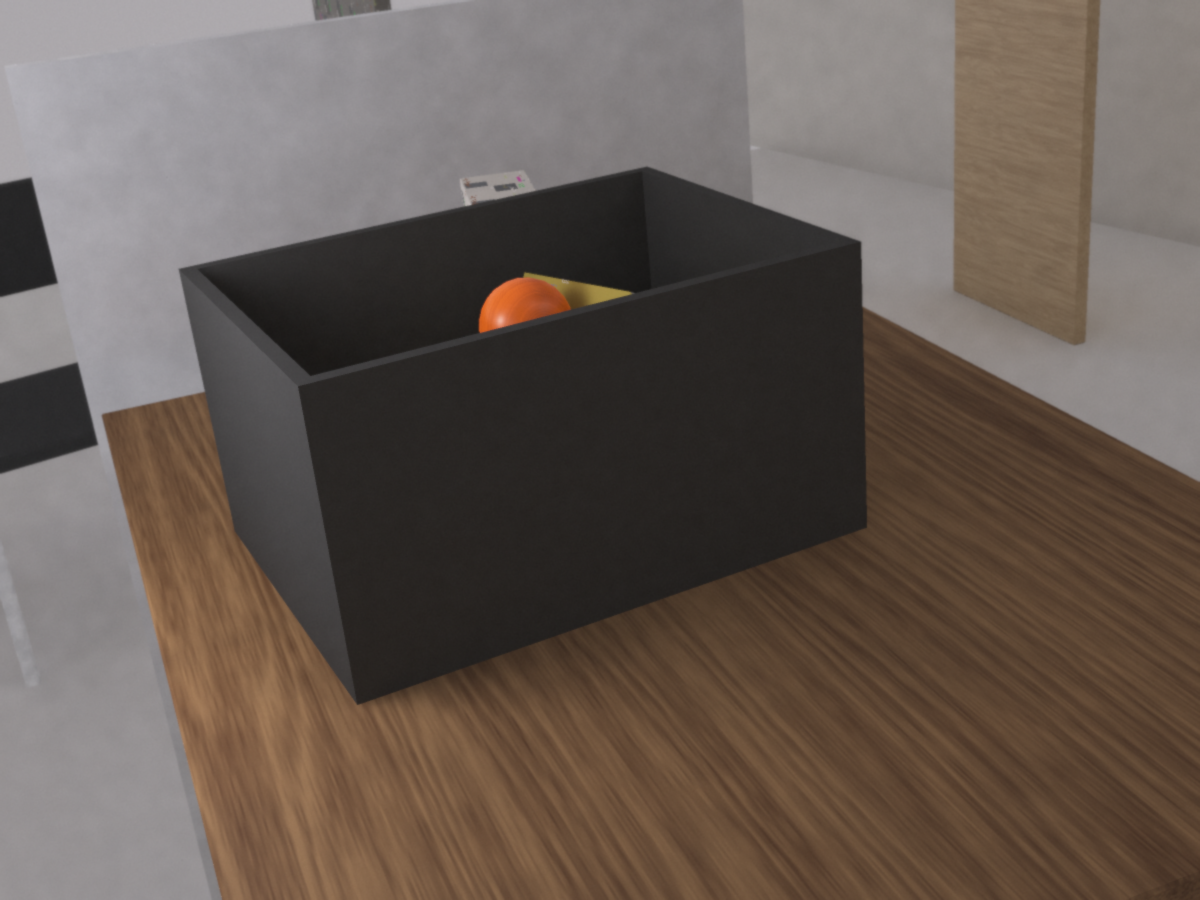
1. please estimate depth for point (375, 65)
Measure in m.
From the lens, point (375, 65) is about 1.55 m away.
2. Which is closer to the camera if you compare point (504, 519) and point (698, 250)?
Of the two, point (504, 519) and point (698, 250), the one nearest the camera is point (504, 519).
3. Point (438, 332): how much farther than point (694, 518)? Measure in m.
With point (694, 518) set to zero depth, point (438, 332) sits at 0.18 m.
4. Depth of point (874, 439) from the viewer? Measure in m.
Point (874, 439) has a depth from the camera of 1.26 m.
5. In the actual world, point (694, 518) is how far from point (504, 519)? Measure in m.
The vector from point (694, 518) to point (504, 519) has a length of 0.15 m.
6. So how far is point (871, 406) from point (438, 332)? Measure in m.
The vector from point (871, 406) to point (438, 332) has a length of 0.39 m.
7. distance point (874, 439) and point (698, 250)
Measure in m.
In the real scene, point (874, 439) and point (698, 250) are separated by 0.22 m, point to point.
